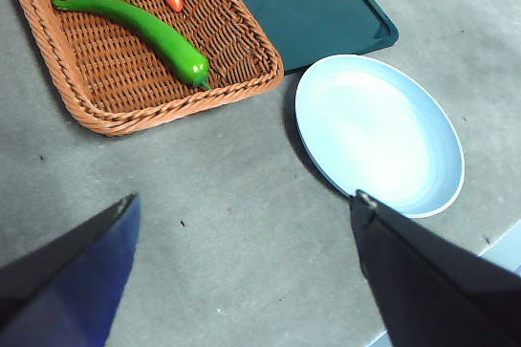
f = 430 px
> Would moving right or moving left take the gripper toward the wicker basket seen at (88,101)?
left
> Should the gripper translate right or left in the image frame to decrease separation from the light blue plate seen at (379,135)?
right
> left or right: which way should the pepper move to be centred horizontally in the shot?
right
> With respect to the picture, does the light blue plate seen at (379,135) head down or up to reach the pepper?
up
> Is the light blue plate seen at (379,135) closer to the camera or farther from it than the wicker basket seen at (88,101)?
farther
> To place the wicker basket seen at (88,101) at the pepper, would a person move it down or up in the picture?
up
